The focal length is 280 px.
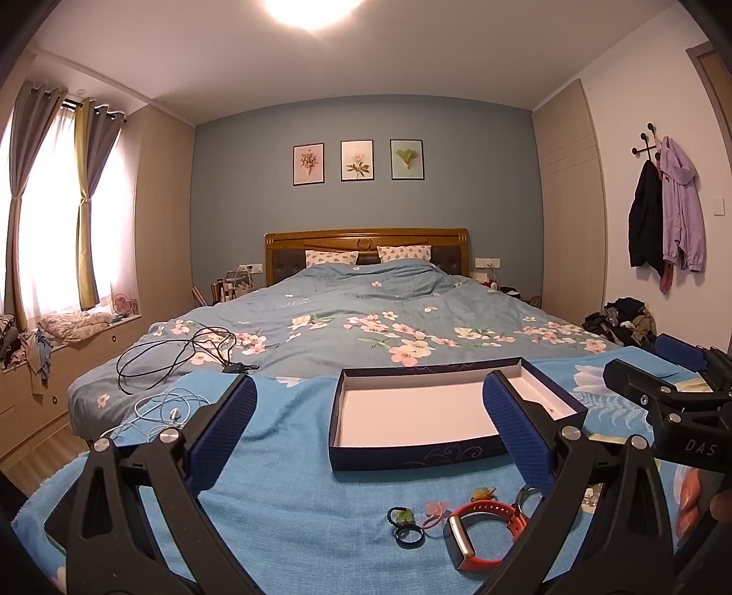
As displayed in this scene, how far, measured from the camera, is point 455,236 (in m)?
2.34

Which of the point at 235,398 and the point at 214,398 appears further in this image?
the point at 214,398

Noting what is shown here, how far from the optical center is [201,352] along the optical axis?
753 mm

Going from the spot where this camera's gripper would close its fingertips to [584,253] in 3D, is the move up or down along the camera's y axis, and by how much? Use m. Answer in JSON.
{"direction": "up", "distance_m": 0.368}

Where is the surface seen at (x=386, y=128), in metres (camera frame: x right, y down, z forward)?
(0.158, -1.525, 2.258)

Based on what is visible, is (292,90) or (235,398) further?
(292,90)

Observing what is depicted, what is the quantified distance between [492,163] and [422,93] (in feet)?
3.13

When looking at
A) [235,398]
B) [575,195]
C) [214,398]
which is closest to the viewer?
[235,398]

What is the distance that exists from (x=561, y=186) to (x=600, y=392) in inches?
94.55

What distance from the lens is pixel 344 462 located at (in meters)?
0.23

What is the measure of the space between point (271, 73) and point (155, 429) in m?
2.49

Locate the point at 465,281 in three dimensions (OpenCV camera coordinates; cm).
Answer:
(70.1, -10.1, 197.9)

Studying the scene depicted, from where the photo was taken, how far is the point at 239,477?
0.686ft

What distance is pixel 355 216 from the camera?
2405 millimetres

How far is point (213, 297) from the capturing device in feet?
7.47

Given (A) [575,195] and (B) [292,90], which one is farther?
(B) [292,90]

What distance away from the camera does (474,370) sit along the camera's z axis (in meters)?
0.41

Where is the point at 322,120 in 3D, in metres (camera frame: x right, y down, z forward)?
(-0.440, -1.645, 2.262)

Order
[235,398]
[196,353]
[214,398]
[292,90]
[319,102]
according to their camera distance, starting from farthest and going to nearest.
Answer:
1. [319,102]
2. [292,90]
3. [196,353]
4. [214,398]
5. [235,398]

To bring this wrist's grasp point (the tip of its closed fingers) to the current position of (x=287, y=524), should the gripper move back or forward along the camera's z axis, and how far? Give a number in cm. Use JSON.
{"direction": "forward", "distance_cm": 3.1}

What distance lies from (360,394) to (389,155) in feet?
7.78

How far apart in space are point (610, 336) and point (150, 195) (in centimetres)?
358.2

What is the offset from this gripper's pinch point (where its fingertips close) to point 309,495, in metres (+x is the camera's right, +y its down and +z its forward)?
(-0.052, 0.142, 0.068)

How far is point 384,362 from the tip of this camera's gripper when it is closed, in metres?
0.51

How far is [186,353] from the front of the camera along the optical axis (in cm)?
71.6

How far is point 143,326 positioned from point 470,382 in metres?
2.50

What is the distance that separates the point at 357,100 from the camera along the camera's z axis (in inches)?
87.25
